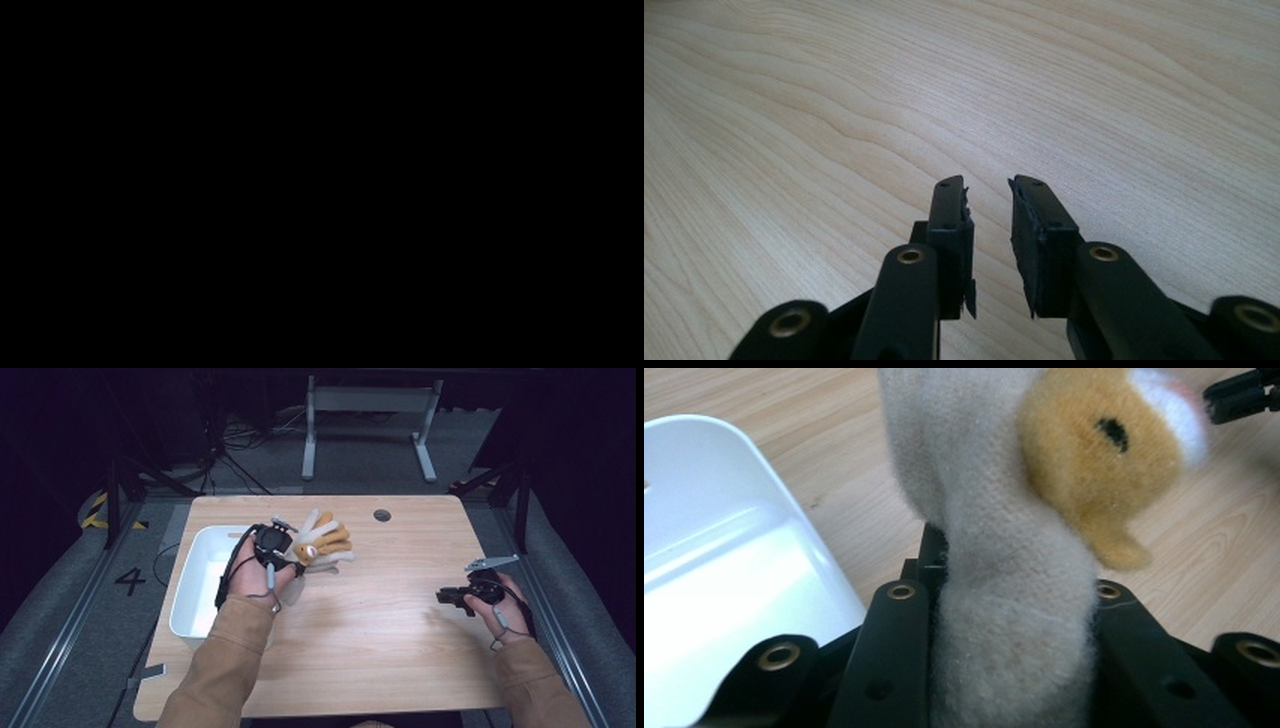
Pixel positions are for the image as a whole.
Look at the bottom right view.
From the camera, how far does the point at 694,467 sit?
21.1 centimetres

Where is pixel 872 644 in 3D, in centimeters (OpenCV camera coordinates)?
(-1.7, 1.8, 6.2)

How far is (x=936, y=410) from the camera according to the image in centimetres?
7.3

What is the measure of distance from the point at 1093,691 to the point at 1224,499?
14.48 inches

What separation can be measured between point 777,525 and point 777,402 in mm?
120

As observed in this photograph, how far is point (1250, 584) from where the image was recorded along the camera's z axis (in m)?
0.30

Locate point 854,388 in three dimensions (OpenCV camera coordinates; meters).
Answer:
(-0.101, -0.151, 0.305)

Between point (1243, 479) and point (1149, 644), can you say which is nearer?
point (1149, 644)

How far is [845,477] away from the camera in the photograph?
276mm

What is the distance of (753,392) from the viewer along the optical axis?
28.8 cm

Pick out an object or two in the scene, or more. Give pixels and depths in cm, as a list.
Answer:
- plush toy (1019,519): 6.6 cm

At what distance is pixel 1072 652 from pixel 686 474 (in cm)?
25.9

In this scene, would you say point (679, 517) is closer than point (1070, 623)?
No

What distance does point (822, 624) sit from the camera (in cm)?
23.8

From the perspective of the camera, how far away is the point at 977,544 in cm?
6.9

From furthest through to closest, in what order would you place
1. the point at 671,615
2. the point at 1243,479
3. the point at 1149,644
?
the point at 1243,479, the point at 671,615, the point at 1149,644

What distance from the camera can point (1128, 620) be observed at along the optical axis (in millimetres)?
70

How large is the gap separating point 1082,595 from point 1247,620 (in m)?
0.33
